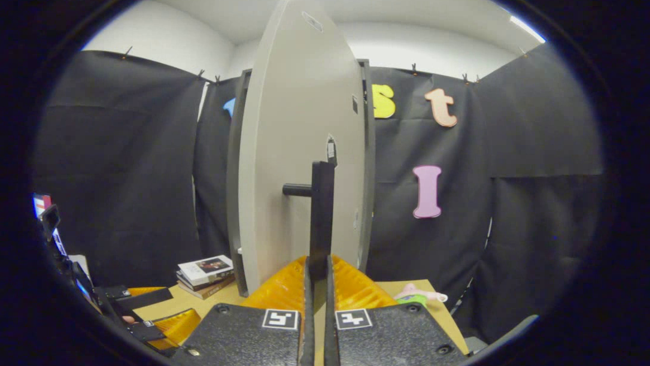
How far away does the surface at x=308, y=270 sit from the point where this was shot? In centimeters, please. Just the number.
11.6
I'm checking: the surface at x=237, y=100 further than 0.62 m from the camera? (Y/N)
N
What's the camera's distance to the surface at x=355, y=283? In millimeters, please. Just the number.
96
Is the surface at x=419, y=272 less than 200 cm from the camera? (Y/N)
Y
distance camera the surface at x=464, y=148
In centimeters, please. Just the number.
67.2
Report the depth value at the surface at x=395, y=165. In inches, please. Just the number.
28.3
